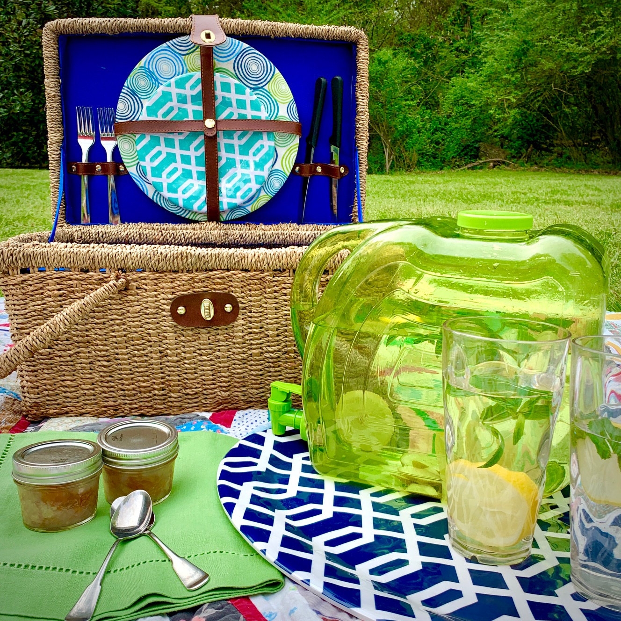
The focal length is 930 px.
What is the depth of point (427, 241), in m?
0.800
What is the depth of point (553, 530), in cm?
77.3
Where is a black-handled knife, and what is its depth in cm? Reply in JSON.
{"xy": [314, 133], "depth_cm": 127.3}
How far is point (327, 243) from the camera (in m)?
0.881
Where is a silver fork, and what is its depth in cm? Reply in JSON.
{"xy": [85, 148], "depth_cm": 125.2}
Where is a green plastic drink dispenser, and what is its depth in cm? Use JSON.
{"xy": [404, 332], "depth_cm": 81.8}
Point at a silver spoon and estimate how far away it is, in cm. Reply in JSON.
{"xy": [178, 561], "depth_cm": 75.7}
